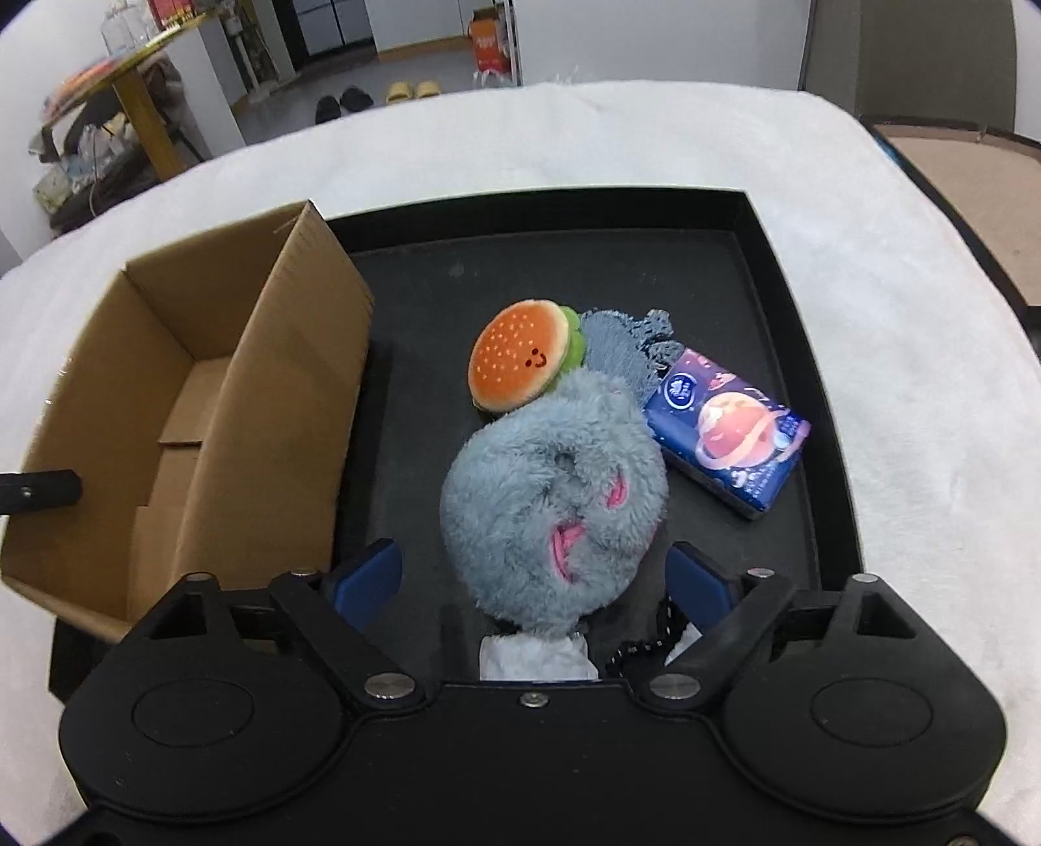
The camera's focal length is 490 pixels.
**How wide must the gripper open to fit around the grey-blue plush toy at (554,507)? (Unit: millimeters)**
About 76 millimeters

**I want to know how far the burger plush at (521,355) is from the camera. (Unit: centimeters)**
About 21.1 centimeters

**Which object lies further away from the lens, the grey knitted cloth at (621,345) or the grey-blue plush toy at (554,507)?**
The grey knitted cloth

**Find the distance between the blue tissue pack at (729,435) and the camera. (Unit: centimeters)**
About 19.7 centimeters

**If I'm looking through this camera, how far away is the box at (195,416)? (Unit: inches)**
About 9.7 inches

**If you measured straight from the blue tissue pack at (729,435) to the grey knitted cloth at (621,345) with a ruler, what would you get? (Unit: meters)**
About 0.069 meters

